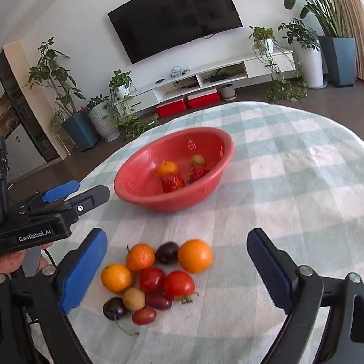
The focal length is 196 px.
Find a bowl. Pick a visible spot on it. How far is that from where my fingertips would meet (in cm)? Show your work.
Where the fingertips would meet: pixel (177, 231), depth ≈ 12.9 cm
Bowl: pixel (124, 185), depth ≈ 30.0 cm
Forward = object depth − fingertip depth = 30.0 − 12.9 = 17.1 cm
Right of the fingertips ≈ -8.2 cm
Down from the fingertips ≈ -2.3 cm
Straight-line distance = √(forward² + right² + down²) = √(17.1² + (-8.2)² + (-2.3)²) = 19.1 cm
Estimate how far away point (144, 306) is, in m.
0.167
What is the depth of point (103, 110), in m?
2.162
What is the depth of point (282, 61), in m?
1.409
